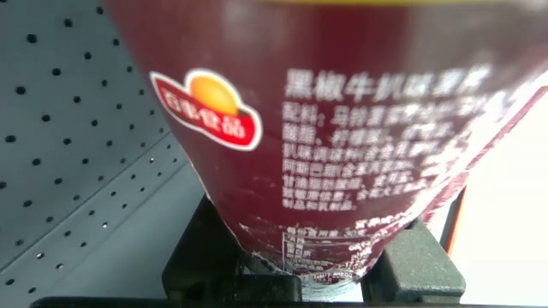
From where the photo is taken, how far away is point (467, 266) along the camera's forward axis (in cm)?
23.6

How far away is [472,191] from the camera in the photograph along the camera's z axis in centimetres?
29.1
